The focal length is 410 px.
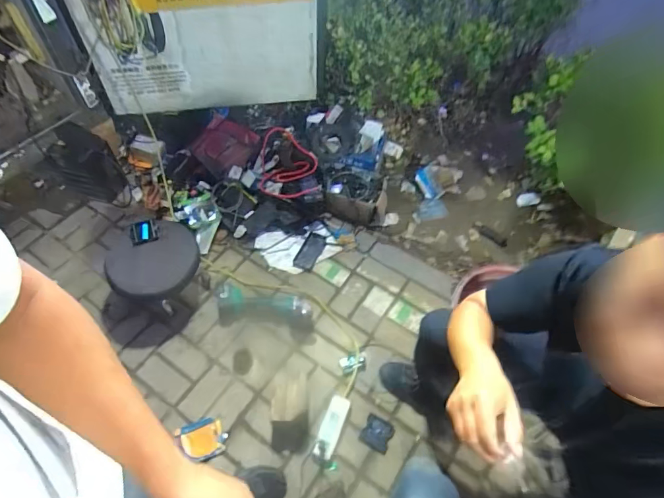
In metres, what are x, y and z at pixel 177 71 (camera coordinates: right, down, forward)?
(-0.573, -0.655, 1.492)

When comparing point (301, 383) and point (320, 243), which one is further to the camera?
point (320, 243)

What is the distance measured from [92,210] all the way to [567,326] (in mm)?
1754

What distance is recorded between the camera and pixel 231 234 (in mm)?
1665

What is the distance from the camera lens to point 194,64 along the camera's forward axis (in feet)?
4.878

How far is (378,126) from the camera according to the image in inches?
70.54

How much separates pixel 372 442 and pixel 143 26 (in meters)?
1.538

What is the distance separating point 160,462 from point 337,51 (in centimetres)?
171.1

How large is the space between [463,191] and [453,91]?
1.983ft

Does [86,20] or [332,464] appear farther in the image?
[86,20]

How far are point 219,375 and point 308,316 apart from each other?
1.196ft

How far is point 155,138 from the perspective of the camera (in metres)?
1.789

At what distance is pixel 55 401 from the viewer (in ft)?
1.111

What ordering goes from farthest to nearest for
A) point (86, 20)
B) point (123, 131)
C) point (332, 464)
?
point (123, 131) → point (86, 20) → point (332, 464)

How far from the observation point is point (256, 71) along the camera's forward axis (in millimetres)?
1527

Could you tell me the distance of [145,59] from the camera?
4.707ft

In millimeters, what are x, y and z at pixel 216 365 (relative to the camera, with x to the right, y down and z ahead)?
(-391, 393, 1360)

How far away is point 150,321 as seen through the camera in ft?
4.710

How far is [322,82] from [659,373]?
67.12 inches

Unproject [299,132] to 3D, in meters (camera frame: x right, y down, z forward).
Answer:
(-0.154, -0.537, 1.902)

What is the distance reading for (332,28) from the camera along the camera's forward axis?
1782mm

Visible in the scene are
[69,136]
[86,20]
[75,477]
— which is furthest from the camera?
[69,136]

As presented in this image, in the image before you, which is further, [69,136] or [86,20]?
[69,136]
